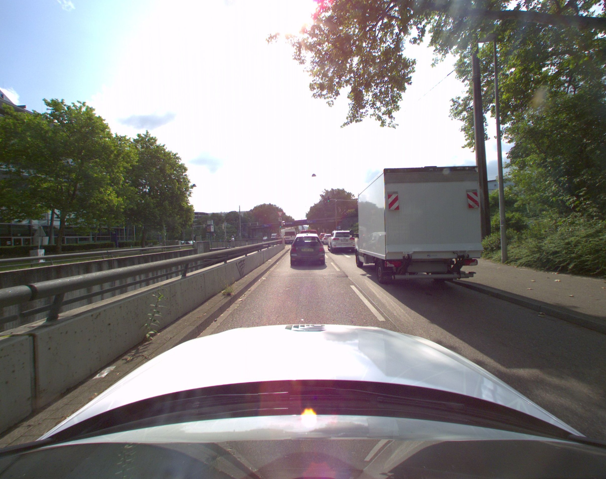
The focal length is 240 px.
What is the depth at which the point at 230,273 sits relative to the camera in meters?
6.94

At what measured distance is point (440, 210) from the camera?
6483mm

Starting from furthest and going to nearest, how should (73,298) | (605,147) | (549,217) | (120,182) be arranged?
(120,182), (73,298), (549,217), (605,147)

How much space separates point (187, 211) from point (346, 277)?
3693 cm

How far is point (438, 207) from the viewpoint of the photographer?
648cm

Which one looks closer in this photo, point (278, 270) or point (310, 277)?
point (310, 277)

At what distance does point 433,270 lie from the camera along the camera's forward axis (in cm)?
740

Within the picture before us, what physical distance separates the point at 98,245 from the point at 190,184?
54.5ft

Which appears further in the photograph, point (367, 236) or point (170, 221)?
point (170, 221)

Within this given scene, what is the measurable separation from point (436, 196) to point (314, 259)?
691 cm

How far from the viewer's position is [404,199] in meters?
6.52

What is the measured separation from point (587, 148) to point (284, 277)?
35.0 ft

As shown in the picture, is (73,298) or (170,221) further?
(170,221)

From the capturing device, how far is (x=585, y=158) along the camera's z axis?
295 inches

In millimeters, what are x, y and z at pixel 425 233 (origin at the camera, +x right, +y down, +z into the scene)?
(3272, -168, 6508)

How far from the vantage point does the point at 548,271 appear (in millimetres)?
7402

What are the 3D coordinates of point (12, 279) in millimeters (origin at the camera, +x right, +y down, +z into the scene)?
(-9844, 1328, 8258)

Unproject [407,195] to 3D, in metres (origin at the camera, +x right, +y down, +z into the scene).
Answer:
(2.81, -1.16, 6.52)

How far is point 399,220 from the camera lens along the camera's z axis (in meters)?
6.53

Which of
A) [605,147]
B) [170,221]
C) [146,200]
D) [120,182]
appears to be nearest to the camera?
[605,147]

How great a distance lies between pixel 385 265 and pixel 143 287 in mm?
5997

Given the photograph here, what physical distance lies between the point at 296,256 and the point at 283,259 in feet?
10.2

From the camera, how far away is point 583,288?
212 inches
